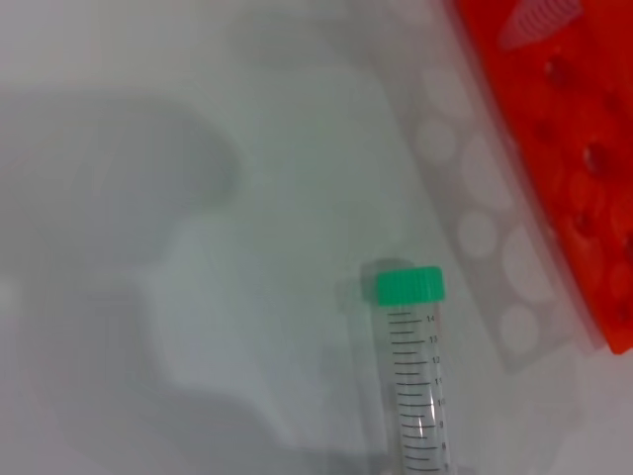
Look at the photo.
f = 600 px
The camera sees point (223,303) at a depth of 16 centimetres.
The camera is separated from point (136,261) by 16 centimetres.
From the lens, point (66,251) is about 15 centimetres away.
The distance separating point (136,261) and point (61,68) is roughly 5 centimetres.
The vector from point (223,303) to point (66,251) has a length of 4 centimetres.
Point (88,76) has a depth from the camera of 16 centimetres.
